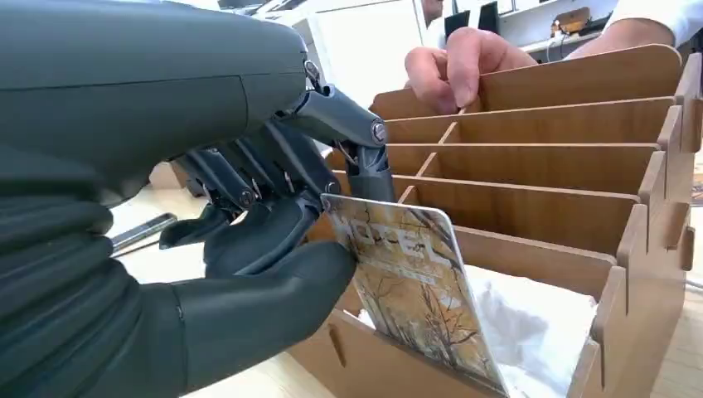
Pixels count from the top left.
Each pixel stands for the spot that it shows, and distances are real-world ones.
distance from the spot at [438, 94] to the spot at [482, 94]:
2.7 cm
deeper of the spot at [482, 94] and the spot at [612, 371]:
the spot at [482, 94]
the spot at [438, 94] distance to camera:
22.3 cm
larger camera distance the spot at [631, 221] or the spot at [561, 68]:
the spot at [561, 68]
